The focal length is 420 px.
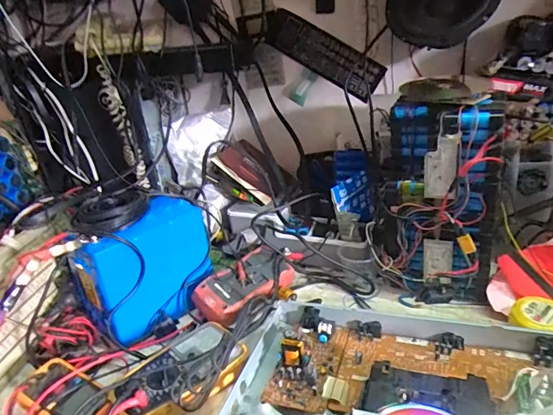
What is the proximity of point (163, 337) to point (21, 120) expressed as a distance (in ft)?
1.815

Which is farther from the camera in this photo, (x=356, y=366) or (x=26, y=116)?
(x=26, y=116)

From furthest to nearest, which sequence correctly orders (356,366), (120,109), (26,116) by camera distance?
(26,116) > (120,109) > (356,366)

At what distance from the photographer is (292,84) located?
32.34 inches

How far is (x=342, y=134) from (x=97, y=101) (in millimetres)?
459

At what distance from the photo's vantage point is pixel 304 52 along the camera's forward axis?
31.37 inches

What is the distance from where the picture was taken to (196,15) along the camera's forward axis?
777 mm

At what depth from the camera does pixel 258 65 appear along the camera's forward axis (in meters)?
0.813

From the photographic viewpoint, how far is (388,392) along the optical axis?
45.3cm

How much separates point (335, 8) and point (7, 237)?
2.180 ft

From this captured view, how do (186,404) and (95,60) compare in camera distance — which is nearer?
(186,404)

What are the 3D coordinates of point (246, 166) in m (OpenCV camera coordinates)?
(-0.059, -0.082, 0.841)

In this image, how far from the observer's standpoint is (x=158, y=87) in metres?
0.802

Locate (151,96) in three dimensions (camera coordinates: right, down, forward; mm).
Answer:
(-235, -209, 793)

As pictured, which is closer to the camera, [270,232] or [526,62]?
[526,62]

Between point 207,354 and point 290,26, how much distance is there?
59.0 centimetres

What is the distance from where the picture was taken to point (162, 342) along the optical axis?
0.617m

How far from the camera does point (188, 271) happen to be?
678 millimetres

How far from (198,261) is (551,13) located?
2.147 feet

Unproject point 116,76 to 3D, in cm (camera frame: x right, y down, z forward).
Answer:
(-26.9, -22.0, 70.9)

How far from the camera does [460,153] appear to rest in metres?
0.533

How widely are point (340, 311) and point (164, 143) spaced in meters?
0.482

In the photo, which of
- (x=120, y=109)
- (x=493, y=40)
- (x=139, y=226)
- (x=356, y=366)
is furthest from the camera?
(x=120, y=109)
